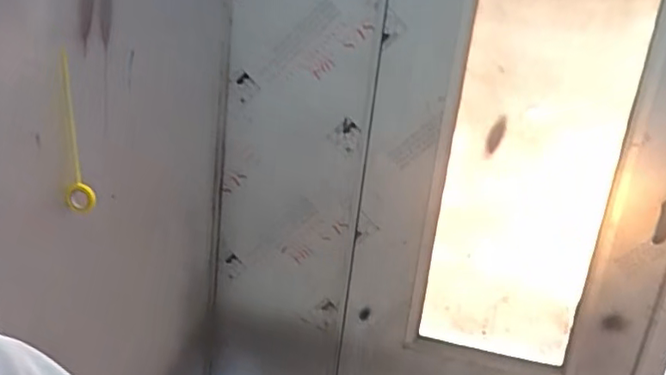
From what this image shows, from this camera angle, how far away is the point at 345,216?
1769mm

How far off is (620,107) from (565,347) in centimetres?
87.0

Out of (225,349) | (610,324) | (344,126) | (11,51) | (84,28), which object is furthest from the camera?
(225,349)

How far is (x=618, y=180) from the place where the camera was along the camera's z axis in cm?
190.0

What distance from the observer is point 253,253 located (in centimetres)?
184.3

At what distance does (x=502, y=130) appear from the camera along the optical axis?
1.867 metres

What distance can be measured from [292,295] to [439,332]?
1.611ft

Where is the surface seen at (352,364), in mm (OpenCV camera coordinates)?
(64, 583, 1983)

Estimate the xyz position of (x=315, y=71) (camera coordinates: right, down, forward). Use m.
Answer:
(-0.044, -0.287, 1.493)

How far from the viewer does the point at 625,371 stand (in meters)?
1.833

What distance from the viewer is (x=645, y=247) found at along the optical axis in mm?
1832

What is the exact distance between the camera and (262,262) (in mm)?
1859

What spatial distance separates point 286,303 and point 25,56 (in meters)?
1.160

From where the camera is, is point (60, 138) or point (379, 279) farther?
point (379, 279)

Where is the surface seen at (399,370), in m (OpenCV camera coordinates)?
(0.221, 0.605, 1.989)

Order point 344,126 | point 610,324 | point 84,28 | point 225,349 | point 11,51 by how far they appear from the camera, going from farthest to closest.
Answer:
1. point 225,349
2. point 610,324
3. point 344,126
4. point 84,28
5. point 11,51

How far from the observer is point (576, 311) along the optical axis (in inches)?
73.03

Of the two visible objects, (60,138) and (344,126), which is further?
(344,126)

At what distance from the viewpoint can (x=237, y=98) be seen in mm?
1574

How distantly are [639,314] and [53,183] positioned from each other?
5.383ft

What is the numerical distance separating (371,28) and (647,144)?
91.5 cm

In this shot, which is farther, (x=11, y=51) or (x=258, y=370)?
(x=258, y=370)

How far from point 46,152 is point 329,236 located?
941mm
